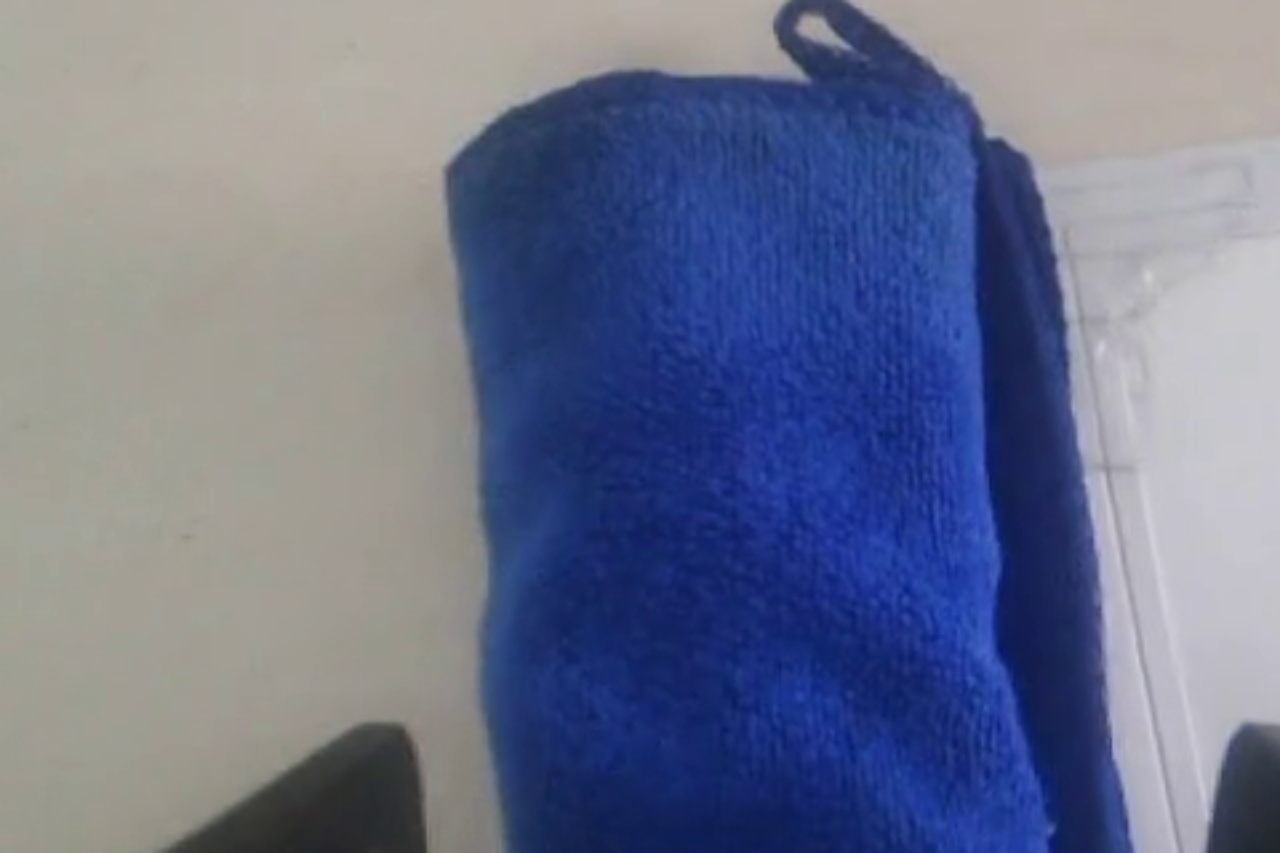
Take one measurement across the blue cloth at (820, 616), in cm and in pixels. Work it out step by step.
True size ≈ 7.4 cm
Opposite edges: (485, 626), (1095, 608)
Size in the image = √((1095 − 485)² + (626 − 608)²) = 610 px
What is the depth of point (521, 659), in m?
0.137
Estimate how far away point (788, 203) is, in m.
0.149
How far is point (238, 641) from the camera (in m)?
0.183
